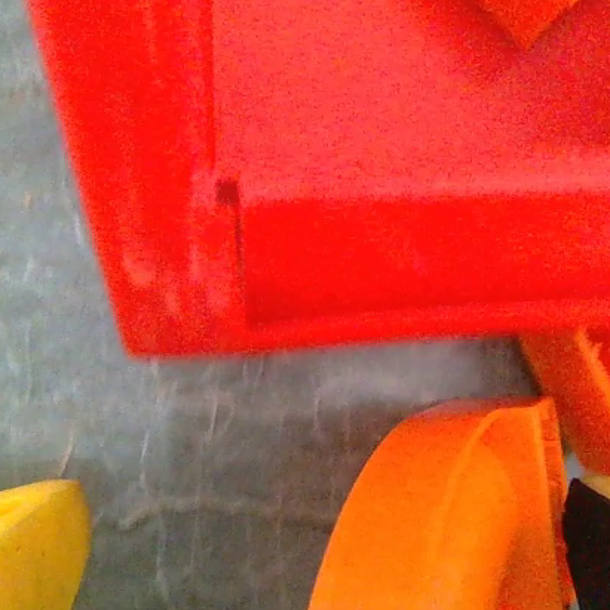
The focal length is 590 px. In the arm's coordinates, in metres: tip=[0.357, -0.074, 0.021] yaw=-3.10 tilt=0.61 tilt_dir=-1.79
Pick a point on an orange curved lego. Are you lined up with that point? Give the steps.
Orange curved lego: pixel (451, 530)
Going straight down, the gripper lands at: (317, 509)
Error right in the image ~ 0.013 m
Error up in the image ~ 0.001 m
Image right, in the arm's axes = (cos(yaw), sin(yaw)) = (cos(-3.10), sin(-3.10)) = (-0.999, -0.042)
Image up, in the arm's axes = (-sin(yaw), cos(yaw)) = (0.042, -0.999)
Move = error right * image right + error up * image up = 0.013 * (-0.999, -0.042) + 0.001 * (0.042, -0.999) = (-0.013, -0.002) m
New position = tip + move = (0.357, -0.074) + (-0.013, -0.002) = (0.344, -0.076) m
Length of the move = sqrt((-0.013)**2 + (-0.002)**2) = 0.013 m
Lined up (within 0.02 m)? 0.013 < 0.02, so yes
